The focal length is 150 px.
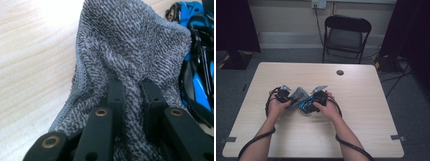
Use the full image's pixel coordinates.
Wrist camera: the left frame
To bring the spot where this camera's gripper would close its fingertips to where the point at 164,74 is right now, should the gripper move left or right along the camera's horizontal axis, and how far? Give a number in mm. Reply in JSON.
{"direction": "right", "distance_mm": 20}

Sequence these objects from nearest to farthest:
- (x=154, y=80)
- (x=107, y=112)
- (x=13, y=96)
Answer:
(x=107, y=112), (x=154, y=80), (x=13, y=96)

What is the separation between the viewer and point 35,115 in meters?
0.113

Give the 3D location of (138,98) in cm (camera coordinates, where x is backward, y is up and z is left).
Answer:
(-8.2, -1.0, -1.8)

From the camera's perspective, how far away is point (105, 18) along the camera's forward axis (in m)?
0.087

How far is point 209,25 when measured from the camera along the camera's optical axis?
0.403ft

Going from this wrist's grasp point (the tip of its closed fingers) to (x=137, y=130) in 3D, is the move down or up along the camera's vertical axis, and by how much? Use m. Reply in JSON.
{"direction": "down", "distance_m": 0.019}

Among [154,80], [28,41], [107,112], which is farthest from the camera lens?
[28,41]

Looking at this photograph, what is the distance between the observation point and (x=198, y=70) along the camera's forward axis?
107 millimetres

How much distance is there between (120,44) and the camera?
87mm

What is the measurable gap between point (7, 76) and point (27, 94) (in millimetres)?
24

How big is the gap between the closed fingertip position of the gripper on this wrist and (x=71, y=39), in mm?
78

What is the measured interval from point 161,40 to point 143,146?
0.219 feet

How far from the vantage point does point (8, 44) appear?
0.138 meters

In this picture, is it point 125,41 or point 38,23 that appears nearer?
point 125,41

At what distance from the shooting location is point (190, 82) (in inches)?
3.95

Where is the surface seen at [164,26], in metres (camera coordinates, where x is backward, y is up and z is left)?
(-0.094, 0.036, -0.038)

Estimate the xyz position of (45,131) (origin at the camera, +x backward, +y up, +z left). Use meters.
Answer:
(-0.108, -0.037, 0.044)

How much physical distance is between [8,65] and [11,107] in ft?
0.125

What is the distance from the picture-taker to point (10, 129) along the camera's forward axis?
108 mm

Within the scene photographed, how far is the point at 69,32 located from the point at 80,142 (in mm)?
122

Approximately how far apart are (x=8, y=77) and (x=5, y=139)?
0.049 metres

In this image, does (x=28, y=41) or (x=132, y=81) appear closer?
(x=132, y=81)

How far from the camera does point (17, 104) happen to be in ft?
0.378

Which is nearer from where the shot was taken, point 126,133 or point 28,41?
point 126,133

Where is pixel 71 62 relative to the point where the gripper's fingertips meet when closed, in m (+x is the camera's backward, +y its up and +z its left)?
(-0.022, 0.024, 0.049)

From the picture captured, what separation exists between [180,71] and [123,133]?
5.8cm
